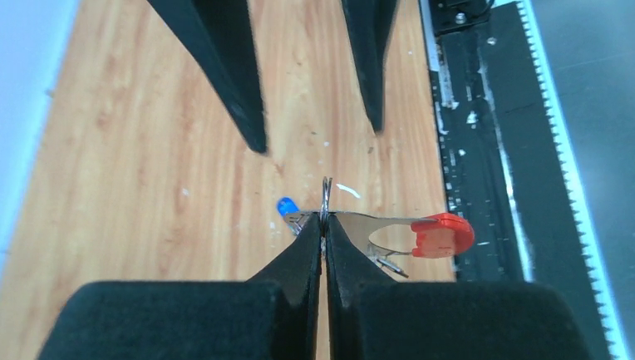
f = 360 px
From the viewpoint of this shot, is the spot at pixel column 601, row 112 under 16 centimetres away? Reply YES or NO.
NO
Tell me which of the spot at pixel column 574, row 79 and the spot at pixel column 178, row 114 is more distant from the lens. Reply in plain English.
Of the spot at pixel column 574, row 79 and the spot at pixel column 178, row 114, the one farther from the camera is the spot at pixel column 178, row 114.
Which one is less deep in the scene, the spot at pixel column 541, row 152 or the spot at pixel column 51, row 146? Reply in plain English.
In the depth comparison of the spot at pixel column 541, row 152 and the spot at pixel column 51, row 146, the closer one is the spot at pixel column 541, row 152.
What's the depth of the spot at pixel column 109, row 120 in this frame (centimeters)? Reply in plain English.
The z-distance from the camera to the spot at pixel column 109, row 120 is 62.8 centimetres.
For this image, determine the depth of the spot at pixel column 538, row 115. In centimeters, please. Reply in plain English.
Relative to the camera, the spot at pixel column 538, row 115 sits at a depth of 38.9 centimetres.
